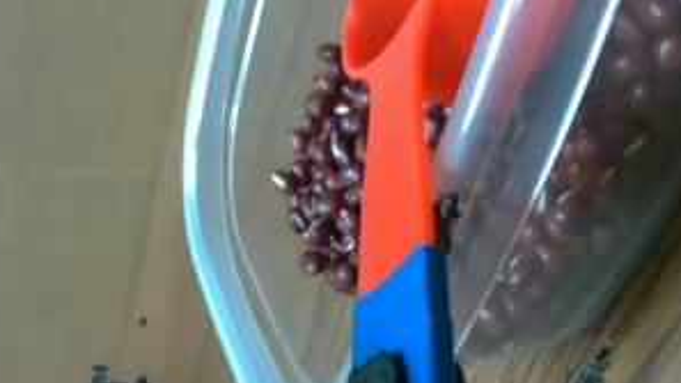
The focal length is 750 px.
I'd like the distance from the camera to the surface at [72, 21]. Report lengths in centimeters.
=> 45.9
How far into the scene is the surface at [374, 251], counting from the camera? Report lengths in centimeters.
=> 10.3
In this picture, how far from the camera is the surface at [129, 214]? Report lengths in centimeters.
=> 55.8
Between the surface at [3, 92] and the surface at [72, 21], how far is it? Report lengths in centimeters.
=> 6.4
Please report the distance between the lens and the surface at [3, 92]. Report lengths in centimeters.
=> 47.0
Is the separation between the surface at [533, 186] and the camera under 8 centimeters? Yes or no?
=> no
